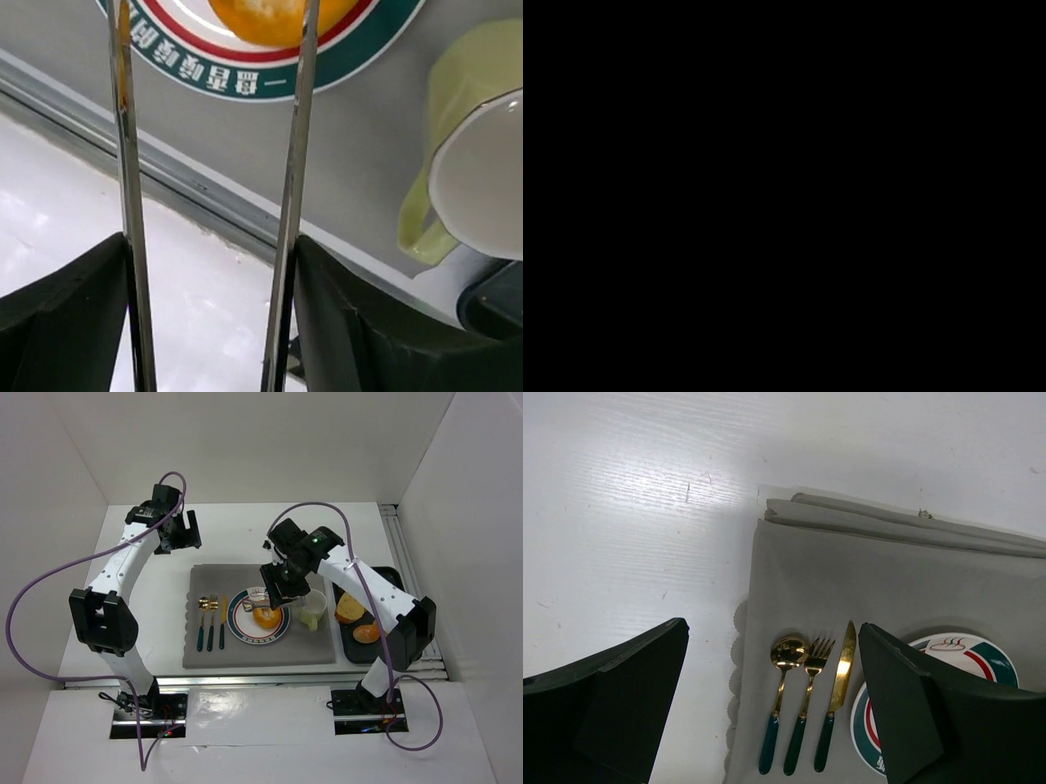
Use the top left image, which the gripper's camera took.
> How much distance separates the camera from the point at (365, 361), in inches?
2.8 inches
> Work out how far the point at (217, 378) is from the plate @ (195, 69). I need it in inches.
14.8 inches
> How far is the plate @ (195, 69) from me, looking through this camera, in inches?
11.3 inches
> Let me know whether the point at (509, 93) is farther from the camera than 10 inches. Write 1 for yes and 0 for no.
0
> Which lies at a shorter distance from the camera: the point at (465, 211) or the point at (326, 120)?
the point at (465, 211)
